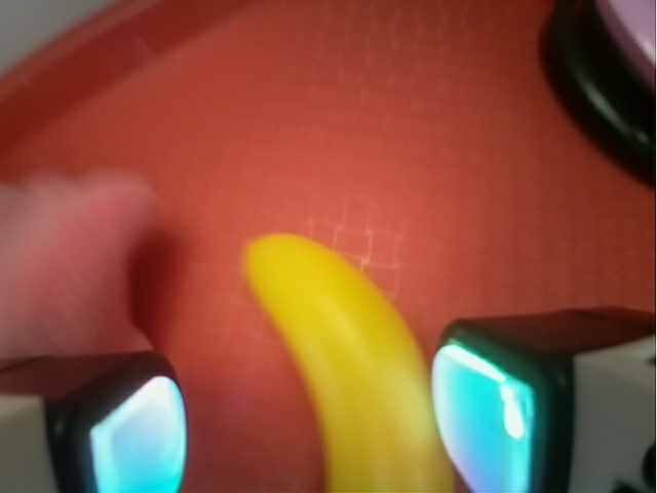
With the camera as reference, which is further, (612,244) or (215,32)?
(215,32)

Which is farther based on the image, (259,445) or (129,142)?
(129,142)

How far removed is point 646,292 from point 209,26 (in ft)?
0.579

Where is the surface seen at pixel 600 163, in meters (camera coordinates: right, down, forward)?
(0.097, -0.030, 0.106)

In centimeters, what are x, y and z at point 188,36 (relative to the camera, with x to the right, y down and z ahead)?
(-4.6, -8.0, 12.1)

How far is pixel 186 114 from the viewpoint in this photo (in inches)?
4.49

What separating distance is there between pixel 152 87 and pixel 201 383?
10.2 centimetres

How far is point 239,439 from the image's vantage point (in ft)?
0.300

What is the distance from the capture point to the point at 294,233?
0.103 m

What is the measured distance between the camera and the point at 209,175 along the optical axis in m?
0.109

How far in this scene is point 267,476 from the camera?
89mm

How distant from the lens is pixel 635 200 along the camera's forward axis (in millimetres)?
103

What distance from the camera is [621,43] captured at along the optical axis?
3.24 inches

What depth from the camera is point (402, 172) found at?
0.107 m

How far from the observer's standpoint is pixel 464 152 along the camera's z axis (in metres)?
0.108

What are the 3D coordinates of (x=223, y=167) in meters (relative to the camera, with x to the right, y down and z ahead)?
(-0.029, -0.027, 0.109)

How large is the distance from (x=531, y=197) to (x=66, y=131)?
16.0 centimetres

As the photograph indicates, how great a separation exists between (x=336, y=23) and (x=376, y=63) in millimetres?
23

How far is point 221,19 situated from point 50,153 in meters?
0.079

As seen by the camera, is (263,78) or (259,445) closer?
(259,445)

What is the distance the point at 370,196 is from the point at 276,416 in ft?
0.229
